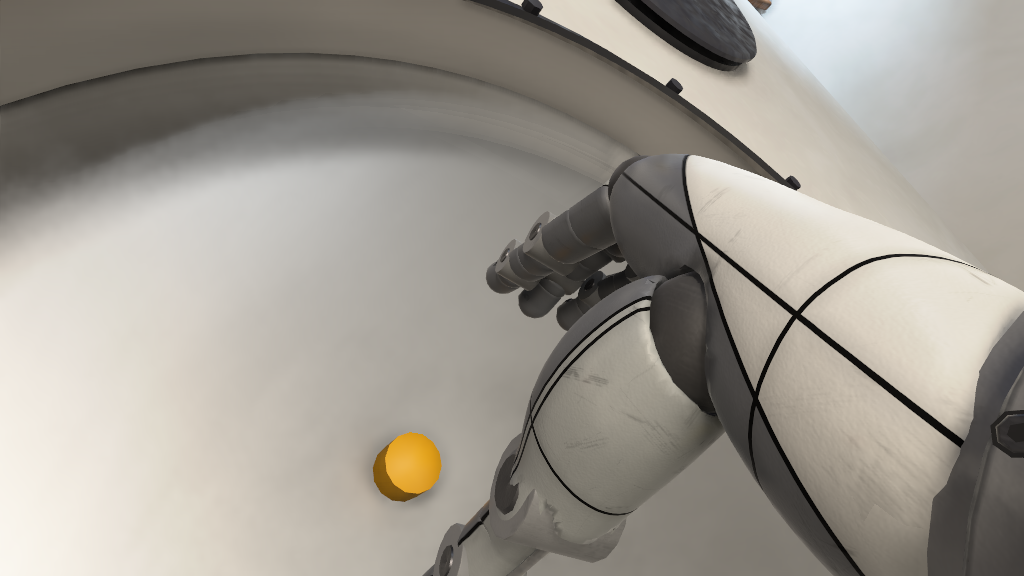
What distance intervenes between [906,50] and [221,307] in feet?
8.81

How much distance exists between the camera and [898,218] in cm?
114.9

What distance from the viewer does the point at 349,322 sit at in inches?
11.02

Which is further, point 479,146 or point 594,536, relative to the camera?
point 479,146

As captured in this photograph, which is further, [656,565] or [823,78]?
[823,78]

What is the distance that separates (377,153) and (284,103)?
0.06 metres

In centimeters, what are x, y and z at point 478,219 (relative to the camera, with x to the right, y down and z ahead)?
(-2.4, -4.9, 37.9)

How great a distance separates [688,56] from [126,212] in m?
0.92

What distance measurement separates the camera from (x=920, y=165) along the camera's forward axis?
2168 mm

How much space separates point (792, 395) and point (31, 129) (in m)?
0.32

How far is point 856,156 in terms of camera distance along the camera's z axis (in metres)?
1.25

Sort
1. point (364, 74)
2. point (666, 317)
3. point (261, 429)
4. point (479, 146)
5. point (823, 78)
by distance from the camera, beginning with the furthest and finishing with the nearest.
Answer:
point (823, 78)
point (479, 146)
point (364, 74)
point (261, 429)
point (666, 317)

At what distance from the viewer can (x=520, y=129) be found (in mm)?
472

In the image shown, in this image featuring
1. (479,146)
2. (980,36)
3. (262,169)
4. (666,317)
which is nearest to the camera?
(666,317)

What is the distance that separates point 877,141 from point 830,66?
14.91 inches

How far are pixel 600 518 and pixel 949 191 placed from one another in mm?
2726

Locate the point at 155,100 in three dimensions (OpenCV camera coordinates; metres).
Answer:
(-0.191, -0.100, 0.282)

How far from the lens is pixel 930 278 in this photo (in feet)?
0.20

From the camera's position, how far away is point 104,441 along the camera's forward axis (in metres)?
0.20

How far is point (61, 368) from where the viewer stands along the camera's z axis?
0.20 m

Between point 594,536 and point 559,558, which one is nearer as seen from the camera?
point 594,536

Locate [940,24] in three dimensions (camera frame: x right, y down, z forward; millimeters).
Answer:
(1634, -1005, 2005)

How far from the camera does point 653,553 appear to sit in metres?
0.31
